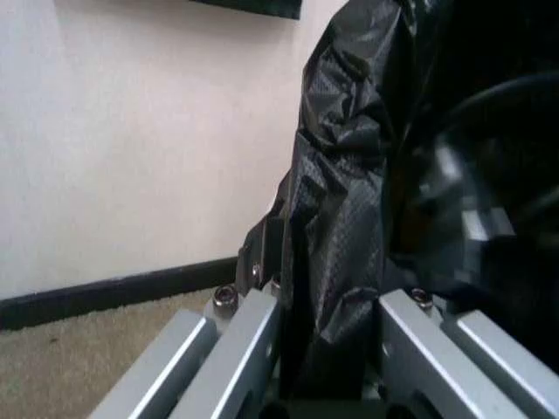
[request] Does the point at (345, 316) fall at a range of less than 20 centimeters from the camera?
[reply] yes
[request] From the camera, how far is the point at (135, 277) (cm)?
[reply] Approximately 51.9 centimeters.
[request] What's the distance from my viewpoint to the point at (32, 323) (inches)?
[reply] Depth: 18.4 inches.
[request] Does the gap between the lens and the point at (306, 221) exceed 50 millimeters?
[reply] yes
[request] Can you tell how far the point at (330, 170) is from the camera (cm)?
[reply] Estimated at 8.5 centimeters.
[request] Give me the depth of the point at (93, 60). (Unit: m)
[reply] Looks like 0.353 meters.
